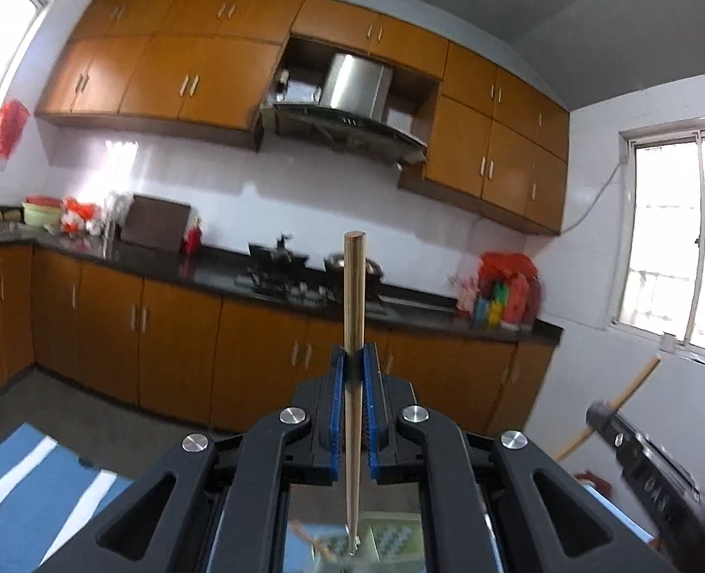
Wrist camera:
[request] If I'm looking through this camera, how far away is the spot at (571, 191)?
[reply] The camera sees the spot at (571, 191) at a depth of 1.777 metres.
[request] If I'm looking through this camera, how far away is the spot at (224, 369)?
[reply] The camera sees the spot at (224, 369) at a depth of 1.318 metres.
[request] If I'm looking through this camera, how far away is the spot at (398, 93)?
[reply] The camera sees the spot at (398, 93) at a depth of 1.797 metres.
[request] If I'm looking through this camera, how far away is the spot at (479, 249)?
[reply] The camera sees the spot at (479, 249) at a depth of 2.146 metres.
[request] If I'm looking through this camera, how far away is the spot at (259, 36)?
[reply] The camera sees the spot at (259, 36) at a depth of 1.260 metres.
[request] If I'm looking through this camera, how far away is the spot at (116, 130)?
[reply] The camera sees the spot at (116, 130) at a depth of 1.463 metres.
